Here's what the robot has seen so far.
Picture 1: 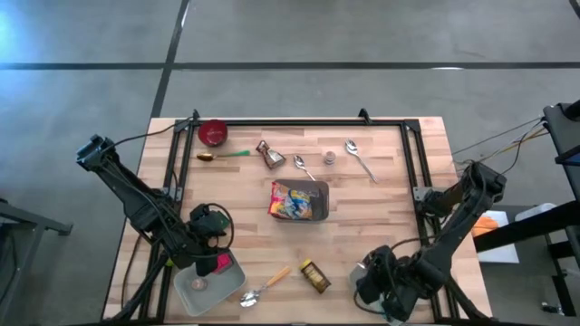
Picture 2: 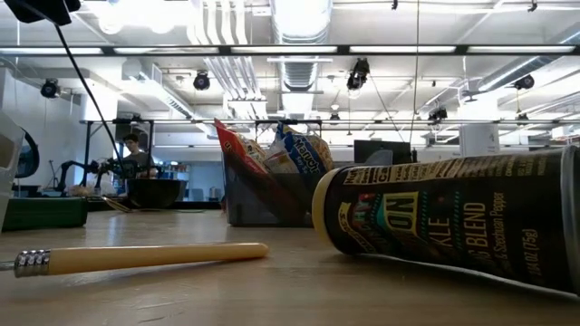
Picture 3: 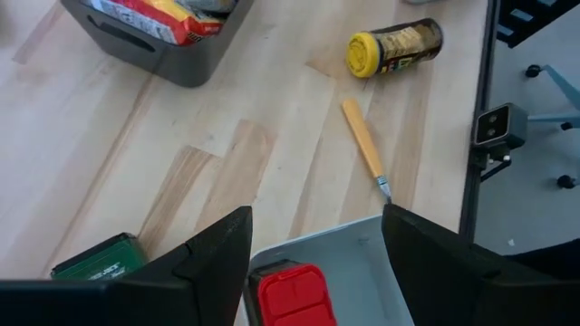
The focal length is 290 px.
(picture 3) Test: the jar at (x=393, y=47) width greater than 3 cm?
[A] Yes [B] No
[A] Yes

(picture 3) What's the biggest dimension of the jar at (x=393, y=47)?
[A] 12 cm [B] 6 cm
[A] 12 cm

